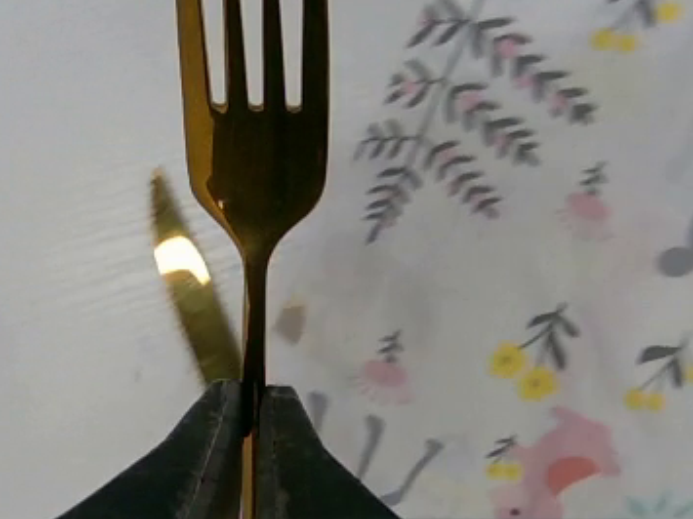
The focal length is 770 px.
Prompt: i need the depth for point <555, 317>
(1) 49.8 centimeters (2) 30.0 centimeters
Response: 2

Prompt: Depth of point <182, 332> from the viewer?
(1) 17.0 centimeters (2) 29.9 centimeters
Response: 2

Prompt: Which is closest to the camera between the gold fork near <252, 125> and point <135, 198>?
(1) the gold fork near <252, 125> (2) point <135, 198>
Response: 1

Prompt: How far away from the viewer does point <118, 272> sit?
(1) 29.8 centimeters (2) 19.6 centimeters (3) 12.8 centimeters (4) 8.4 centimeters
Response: 1

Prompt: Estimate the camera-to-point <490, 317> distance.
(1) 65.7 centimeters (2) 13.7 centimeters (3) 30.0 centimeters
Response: 3

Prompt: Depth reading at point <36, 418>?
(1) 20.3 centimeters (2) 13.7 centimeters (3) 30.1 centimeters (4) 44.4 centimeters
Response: 3

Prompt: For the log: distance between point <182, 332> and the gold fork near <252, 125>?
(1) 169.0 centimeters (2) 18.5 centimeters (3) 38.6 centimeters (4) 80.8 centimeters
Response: 2

